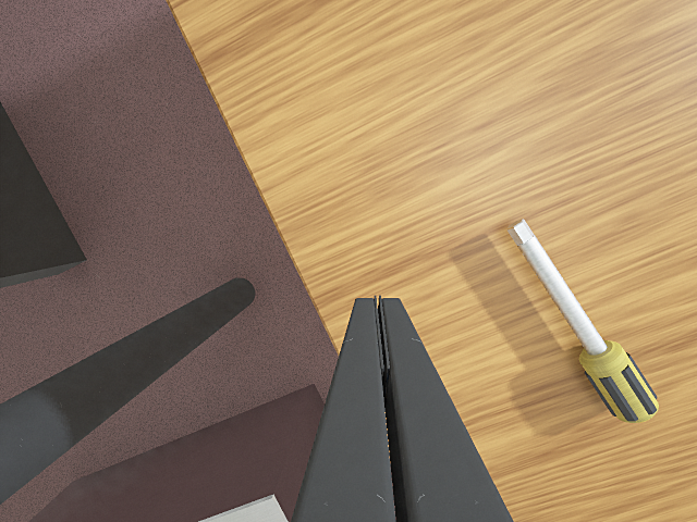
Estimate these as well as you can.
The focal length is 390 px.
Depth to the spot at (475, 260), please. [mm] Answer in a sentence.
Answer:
The depth is 218 mm.
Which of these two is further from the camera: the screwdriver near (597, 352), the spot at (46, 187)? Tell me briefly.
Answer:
Probably the spot at (46, 187).
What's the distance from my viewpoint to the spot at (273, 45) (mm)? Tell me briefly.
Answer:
209 mm, roughly.
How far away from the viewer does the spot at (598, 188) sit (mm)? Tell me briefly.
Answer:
Maybe 206 mm.
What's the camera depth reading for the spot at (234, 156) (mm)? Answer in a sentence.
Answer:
That's 1073 mm.
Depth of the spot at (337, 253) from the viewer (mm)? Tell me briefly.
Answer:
About 224 mm from the camera.
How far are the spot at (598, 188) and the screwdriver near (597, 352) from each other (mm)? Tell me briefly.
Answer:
Approximately 86 mm.
